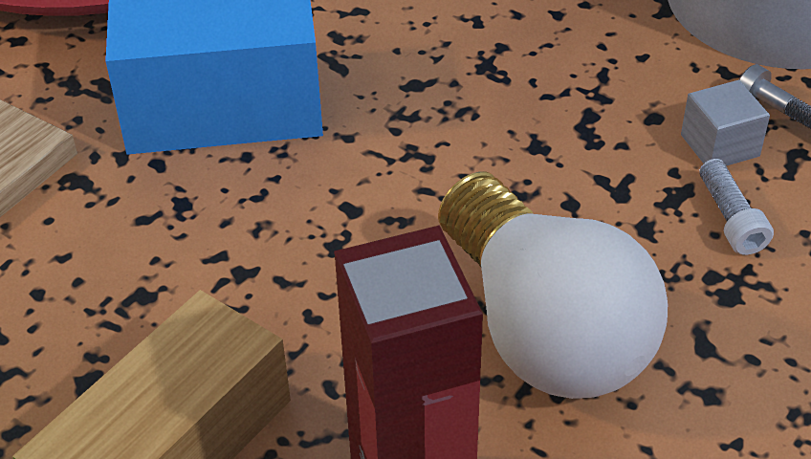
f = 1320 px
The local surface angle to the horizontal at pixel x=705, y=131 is 90 degrees.
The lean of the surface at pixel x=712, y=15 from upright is 8 degrees.
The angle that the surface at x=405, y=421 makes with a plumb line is 0 degrees.
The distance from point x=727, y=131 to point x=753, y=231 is 5 cm.
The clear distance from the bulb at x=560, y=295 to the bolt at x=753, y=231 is 5 cm.
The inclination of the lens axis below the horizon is 46 degrees.
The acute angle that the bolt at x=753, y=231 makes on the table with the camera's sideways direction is 77 degrees.
